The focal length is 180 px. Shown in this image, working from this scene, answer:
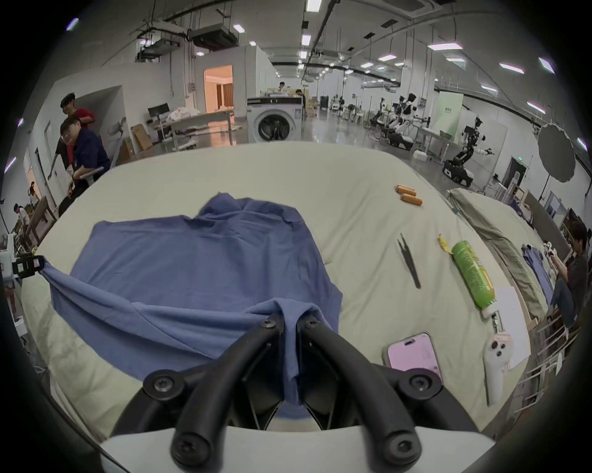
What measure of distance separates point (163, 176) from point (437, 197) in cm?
108.9

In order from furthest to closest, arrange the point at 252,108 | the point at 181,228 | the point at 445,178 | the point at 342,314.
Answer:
the point at 445,178 > the point at 252,108 > the point at 181,228 > the point at 342,314

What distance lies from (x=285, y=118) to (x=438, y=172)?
10.710 feet

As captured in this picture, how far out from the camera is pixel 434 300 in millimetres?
227

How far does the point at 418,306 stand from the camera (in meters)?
0.22

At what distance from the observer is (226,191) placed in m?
0.45

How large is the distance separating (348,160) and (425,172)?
2.96m

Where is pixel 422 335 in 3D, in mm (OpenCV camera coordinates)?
(176, 138, 177)

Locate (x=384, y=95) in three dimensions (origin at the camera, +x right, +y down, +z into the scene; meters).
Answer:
(3.743, -6.021, 5.221)

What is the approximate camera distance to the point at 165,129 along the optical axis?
3.84 meters

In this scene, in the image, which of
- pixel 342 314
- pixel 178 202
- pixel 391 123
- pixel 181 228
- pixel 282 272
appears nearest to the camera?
pixel 342 314

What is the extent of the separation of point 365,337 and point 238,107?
23.748 ft

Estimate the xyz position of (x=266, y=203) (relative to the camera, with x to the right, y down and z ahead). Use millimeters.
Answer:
(-59, -67, 341)

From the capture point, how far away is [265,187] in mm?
460

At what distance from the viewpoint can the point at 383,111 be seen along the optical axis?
5.72m

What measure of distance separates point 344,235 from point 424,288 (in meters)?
0.18

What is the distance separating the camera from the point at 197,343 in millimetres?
129

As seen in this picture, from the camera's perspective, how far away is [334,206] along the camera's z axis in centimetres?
40.6

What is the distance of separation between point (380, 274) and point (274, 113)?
74.82 inches

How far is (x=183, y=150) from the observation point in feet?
8.39

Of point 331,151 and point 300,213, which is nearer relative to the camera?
point 300,213

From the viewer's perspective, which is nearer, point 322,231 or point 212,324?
point 212,324

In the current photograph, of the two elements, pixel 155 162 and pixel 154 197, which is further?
pixel 155 162
